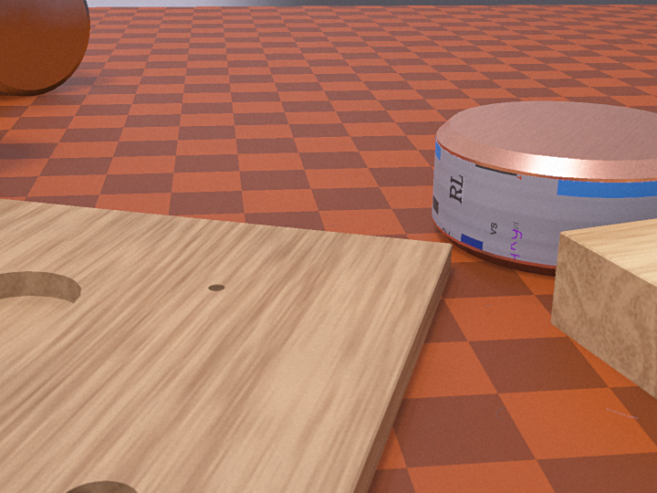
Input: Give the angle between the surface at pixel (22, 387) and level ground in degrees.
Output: 0°.
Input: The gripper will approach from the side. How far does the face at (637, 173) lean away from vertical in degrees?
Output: 44°.
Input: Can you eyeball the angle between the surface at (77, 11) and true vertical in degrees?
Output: 0°.
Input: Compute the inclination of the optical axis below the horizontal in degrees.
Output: 21°.
